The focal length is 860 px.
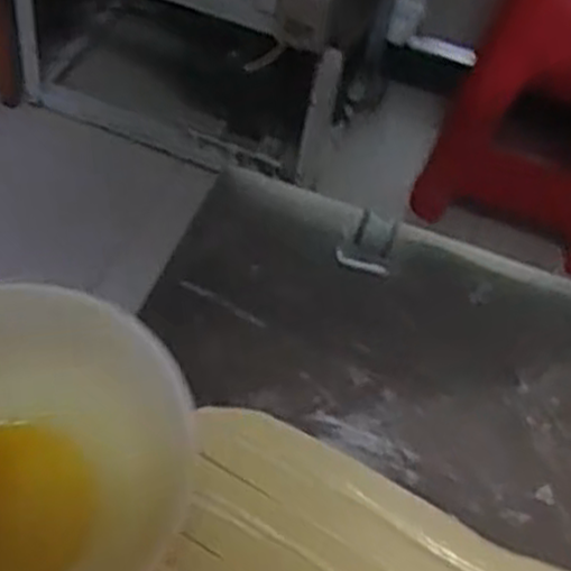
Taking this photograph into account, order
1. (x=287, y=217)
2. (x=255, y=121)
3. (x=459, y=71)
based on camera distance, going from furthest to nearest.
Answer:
(x=459, y=71), (x=255, y=121), (x=287, y=217)

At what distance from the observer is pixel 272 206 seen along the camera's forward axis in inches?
26.22

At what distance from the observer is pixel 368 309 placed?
635 millimetres

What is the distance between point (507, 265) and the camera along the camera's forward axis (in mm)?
715

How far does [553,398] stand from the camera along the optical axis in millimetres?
615

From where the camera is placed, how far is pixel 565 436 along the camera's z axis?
1.966 feet

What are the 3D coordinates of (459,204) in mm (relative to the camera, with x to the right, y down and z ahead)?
(339, -162, 1772)

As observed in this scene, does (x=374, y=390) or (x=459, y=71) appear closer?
(x=374, y=390)

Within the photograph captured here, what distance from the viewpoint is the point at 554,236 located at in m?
1.689

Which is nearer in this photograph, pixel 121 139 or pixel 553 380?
pixel 553 380

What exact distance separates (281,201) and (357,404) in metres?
0.177

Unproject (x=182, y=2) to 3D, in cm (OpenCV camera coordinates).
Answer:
(-19.5, -53.7, 160.9)

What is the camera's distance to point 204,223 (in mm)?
654

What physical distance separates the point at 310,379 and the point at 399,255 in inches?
5.63

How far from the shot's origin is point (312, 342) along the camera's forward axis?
0.604 metres

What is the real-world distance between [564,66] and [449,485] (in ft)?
3.967

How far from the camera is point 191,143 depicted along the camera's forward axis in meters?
1.861

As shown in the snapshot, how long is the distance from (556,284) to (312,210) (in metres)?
0.206

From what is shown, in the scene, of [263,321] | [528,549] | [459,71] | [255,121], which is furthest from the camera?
[459,71]

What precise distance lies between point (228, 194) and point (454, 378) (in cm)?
21.3

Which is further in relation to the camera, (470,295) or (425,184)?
(425,184)

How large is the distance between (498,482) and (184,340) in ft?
0.711

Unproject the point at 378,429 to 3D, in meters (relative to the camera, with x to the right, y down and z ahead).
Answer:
(0.058, 0.092, 0.572)
